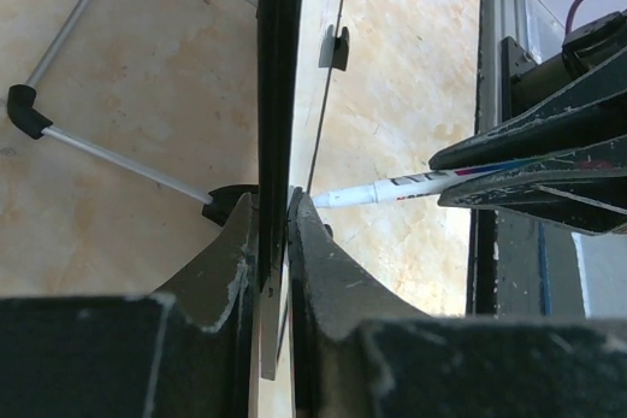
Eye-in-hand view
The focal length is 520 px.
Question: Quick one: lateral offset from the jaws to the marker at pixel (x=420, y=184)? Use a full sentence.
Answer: Centering the tool tip on the marker at pixel (x=420, y=184) calls for a sideways translation of 60 millimetres right.

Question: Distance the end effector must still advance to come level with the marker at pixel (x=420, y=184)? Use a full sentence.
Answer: The axial distance from the jaws to the marker at pixel (x=420, y=184) is 43 millimetres.

